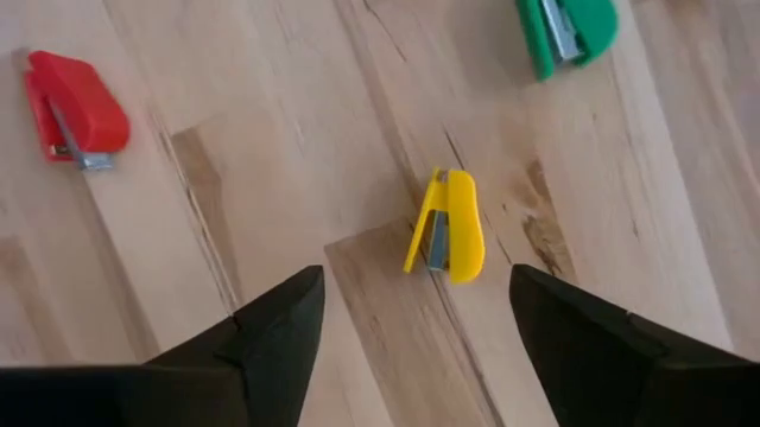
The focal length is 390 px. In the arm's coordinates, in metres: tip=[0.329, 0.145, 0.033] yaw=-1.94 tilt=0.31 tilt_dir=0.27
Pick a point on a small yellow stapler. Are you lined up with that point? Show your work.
Small yellow stapler: pixel (457, 248)
Where the gripper would land: (431, 259)
Offset right in the image ≈ 0.009 m
Offset up in the image ≈ 0.005 m
Image right, in the arm's axes = (cos(yaw), sin(yaw)) = (cos(-1.94), sin(-1.94)) = (-0.361, -0.933)
Image up, in the arm's axes = (-sin(yaw), cos(yaw)) = (0.933, -0.361)
Move = offset right * image right + offset up * image up = 0.009 * (-0.361, -0.933) + 0.005 * (0.933, -0.361) = (0.001, -0.010) m
New position = tip + move = (0.329, 0.145) + (0.001, -0.010) = (0.330, 0.135) m
Distance to move = sqrt(0.001^2 + (-0.010)^2) = 0.010 m
Lined up (within 0.02 m)? 0.010 < 0.02, so yes
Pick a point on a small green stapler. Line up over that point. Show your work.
Small green stapler: pixel (568, 25)
Where the gripper would land: (431, 259)
Offset right in the image ≈ 0.041 m
Offset up in the image ≈ 0.077 m
Image right, in the arm's axes = (cos(yaw), sin(yaw)) = (cos(-1.94), sin(-1.94)) = (-0.361, -0.933)
Image up, in the arm's axes = (-sin(yaw), cos(yaw)) = (0.933, -0.361)
Move = offset right * image right + offset up * image up = 0.041 * (-0.361, -0.933) + 0.077 * (0.933, -0.361) = (0.057, -0.066) m
New position = tip + move = (0.329, 0.145) + (0.057, -0.066) = (0.386, 0.079) m
Distance to move = sqrt(0.057^2 + (-0.066)^2) = 0.087 m
Lined up before moving (within 0.02 m)? 0.087 >= 0.02, so no
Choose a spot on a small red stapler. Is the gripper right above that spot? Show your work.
Small red stapler: pixel (80, 118)
Where the gripper would land: (431, 259)
Offset right in the image ≈ -0.134 m
Offset up in the image ≈ 0.050 m
Image right, in the arm's axes = (cos(yaw), sin(yaw)) = (cos(-1.94), sin(-1.94)) = (-0.361, -0.933)
Image up, in the arm's axes = (-sin(yaw), cos(yaw)) = (0.933, -0.361)
Move = offset right * image right + offset up * image up = -0.134 * (-0.361, -0.933) + 0.050 * (0.933, -0.361) = (0.095, 0.107) m
New position = tip + move = (0.329, 0.145) + (0.095, 0.107) = (0.424, 0.252) m
Distance to move = sqrt(0.095^2 + 0.107^2) = 0.143 m
Lined up (within 0.02 m)? 0.143 >= 0.02, so no
